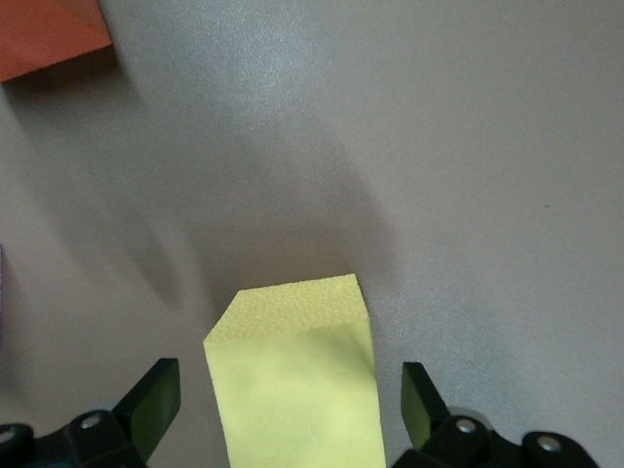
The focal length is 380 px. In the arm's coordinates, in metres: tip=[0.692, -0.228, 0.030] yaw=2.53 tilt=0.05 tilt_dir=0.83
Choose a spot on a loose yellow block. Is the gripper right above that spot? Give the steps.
Loose yellow block: pixel (292, 375)
Where the gripper would land: (291, 381)
Error right in the picture ≈ 0.004 m
Error up in the picture ≈ 0.017 m
Picture right, in the arm's axes = (cos(yaw), sin(yaw)) = (cos(2.53), sin(2.53)) = (-0.819, 0.574)
Picture up, in the arm's axes = (-sin(yaw), cos(yaw)) = (-0.574, -0.819)
Move = error right * picture right + error up * picture up = 0.004 * (-0.819, 0.574) + 0.017 * (-0.574, -0.819) = (-0.013, -0.012) m
New position = tip + move = (0.692, -0.228) + (-0.013, -0.012) = (0.679, -0.240) m
Distance to move = sqrt((-0.013)^2 + (-0.012)^2) = 0.018 m
Lined up (within 0.02 m)? 0.018 < 0.02, so yes
